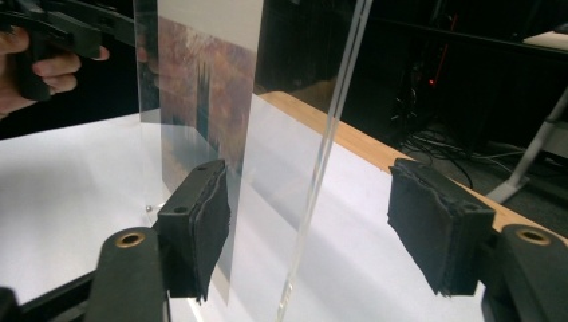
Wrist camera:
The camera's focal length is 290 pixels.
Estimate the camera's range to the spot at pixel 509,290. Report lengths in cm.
That's 5.9 centimetres.
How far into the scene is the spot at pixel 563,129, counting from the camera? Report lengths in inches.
Maybe 49.2 inches.
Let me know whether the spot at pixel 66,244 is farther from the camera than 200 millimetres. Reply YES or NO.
YES
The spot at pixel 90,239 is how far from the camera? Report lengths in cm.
It's 31.4 centimetres away.
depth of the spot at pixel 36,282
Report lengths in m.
Around 0.270 metres.
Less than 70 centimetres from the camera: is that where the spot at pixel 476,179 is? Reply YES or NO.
NO
